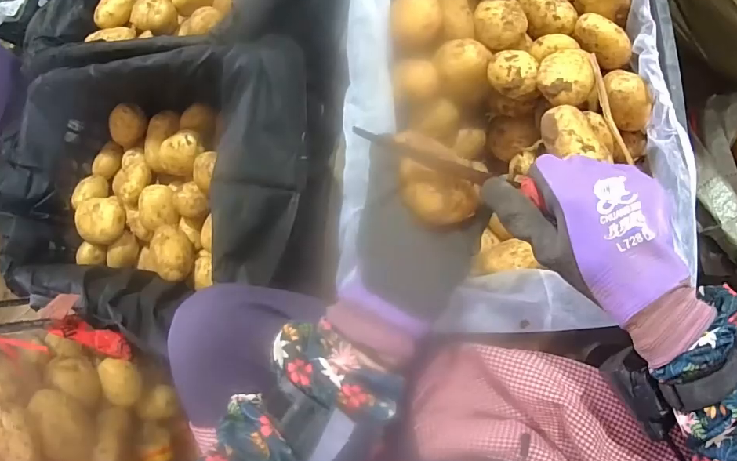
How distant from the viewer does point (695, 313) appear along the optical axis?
0.24 m

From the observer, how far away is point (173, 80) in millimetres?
597

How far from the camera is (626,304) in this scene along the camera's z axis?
25.9 cm

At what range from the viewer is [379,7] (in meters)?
0.50

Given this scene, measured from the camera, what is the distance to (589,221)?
0.877ft

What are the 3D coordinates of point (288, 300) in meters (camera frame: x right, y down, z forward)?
(-0.067, 0.058, 0.394)

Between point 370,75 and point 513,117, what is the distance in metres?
0.19

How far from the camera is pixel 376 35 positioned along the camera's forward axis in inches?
19.49

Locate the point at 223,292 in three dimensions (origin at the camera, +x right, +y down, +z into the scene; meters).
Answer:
(-0.123, 0.051, 0.395)

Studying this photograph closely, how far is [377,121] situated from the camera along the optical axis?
0.48 meters

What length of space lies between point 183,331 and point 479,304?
0.848 ft

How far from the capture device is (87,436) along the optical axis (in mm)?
469

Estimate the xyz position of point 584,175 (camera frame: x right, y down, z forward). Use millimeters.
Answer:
(131, -35, 275)

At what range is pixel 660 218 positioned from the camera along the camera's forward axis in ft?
0.87
